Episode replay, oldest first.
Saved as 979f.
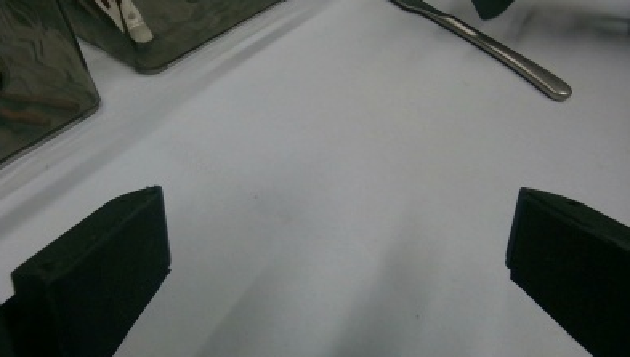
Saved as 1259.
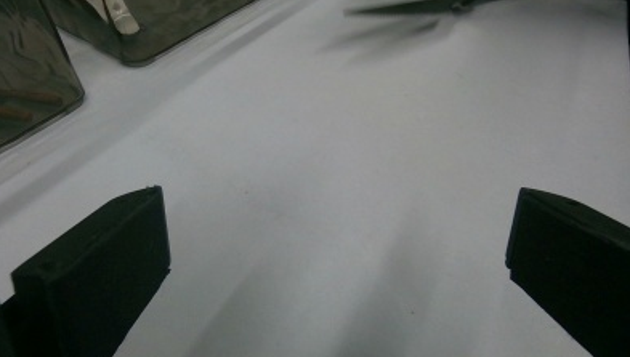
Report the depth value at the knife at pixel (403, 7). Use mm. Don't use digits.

Two hundred seventy-five millimetres.

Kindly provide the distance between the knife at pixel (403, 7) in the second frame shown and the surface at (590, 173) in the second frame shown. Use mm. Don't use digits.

One hundred seventy-seven millimetres.

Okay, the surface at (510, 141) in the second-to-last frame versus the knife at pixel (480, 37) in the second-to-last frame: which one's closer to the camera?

The surface at (510, 141) in the second-to-last frame.

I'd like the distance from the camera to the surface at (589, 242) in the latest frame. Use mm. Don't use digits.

Sixty-five millimetres.

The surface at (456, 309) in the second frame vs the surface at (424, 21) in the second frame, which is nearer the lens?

The surface at (456, 309) in the second frame.

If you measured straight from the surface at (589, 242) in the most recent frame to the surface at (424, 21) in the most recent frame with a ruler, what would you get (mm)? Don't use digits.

Two hundred forty-six millimetres.

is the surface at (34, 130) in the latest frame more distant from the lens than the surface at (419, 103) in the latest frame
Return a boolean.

False

